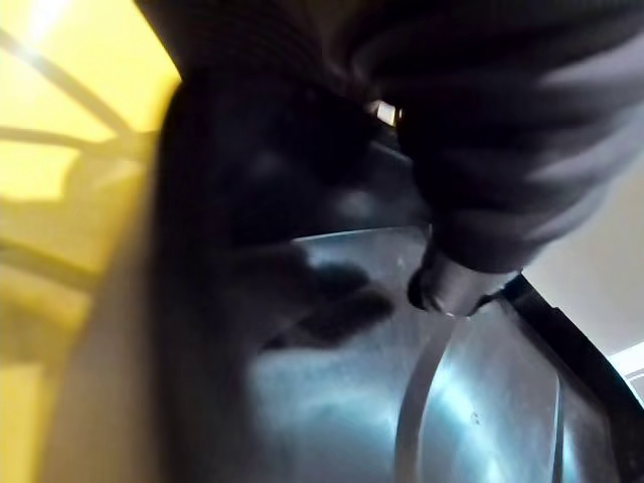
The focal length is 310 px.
Question: Guess how far the surface at x=179, y=201 is from the lens. Report lengths in meters.
Answer: 0.094 meters.

Question: Guess how far the surface at x=156, y=197 is from the lens. Report lengths in meters.
Answer: 0.091 meters.

Question: Guess how far the surface at x=286, y=343 is from the lens. Report lengths in meters.
Answer: 0.083 meters.

Question: Guess how far the surface at x=512, y=384 is from the lens. Report lengths in meters.
Answer: 0.127 meters.

